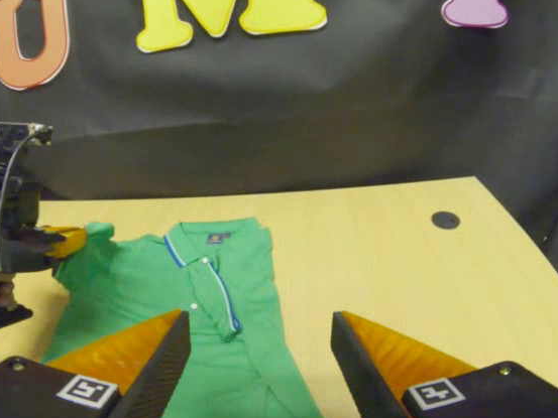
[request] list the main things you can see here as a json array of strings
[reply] ["green collared shirt", "light wood table", "black backdrop", "colorful cutout letters", "gripper fingers with orange pads", "another gripper at the left"]
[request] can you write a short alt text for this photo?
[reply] a green collared shirt lies on a light wood table in front of a black backdrop with colorful letters.
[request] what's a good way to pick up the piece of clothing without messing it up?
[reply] pinch it gently and lift slowly
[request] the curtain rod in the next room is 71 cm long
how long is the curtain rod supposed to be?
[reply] 71 cm
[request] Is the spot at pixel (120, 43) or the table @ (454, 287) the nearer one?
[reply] the table @ (454, 287)
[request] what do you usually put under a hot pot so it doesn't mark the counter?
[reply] a trivet
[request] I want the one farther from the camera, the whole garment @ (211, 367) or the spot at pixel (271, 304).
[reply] the spot at pixel (271, 304)
